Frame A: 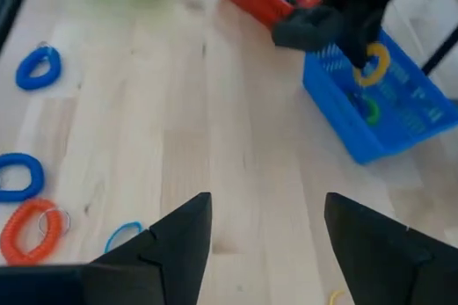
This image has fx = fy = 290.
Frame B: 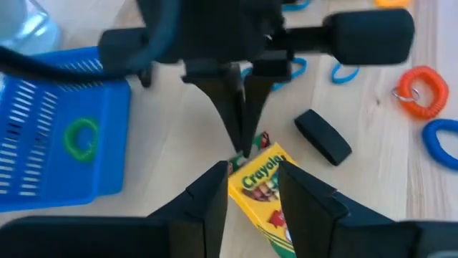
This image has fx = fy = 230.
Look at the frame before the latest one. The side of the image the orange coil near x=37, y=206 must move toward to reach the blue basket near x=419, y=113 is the right.
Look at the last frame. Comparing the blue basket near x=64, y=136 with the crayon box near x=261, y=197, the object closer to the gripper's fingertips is the crayon box.
